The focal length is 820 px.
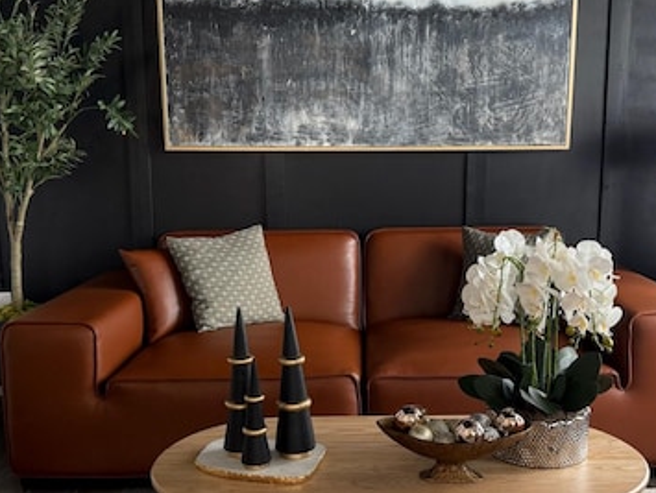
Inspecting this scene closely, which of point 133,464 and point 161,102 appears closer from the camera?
point 133,464

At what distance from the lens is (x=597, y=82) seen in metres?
3.68

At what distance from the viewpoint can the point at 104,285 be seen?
10.8ft

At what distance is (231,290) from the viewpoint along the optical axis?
3206 mm

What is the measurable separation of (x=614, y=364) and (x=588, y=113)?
1.35 meters

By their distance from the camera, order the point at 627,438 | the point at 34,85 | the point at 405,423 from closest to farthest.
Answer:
the point at 405,423, the point at 627,438, the point at 34,85

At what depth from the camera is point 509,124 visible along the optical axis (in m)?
3.67

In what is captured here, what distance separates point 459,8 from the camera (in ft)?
11.8

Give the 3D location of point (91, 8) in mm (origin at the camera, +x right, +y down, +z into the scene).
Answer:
(-1039, -1048, 3670)

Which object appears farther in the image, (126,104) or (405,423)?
(126,104)

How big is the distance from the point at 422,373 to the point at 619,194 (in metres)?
1.57

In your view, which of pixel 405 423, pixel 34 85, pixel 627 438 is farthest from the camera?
pixel 34 85

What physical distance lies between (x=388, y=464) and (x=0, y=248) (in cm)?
253

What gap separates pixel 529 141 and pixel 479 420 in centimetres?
211

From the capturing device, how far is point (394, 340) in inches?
120

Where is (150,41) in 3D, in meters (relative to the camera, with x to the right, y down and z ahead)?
(-0.78, -0.91, 3.68)

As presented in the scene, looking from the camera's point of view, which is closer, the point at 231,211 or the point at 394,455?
the point at 394,455

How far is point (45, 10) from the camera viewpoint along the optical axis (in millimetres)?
3681

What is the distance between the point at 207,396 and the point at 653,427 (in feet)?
5.00

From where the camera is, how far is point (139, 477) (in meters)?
2.85

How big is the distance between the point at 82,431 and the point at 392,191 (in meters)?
1.74

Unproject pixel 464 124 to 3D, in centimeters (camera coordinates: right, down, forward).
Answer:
(62, -55, 367)

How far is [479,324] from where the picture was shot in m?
1.85
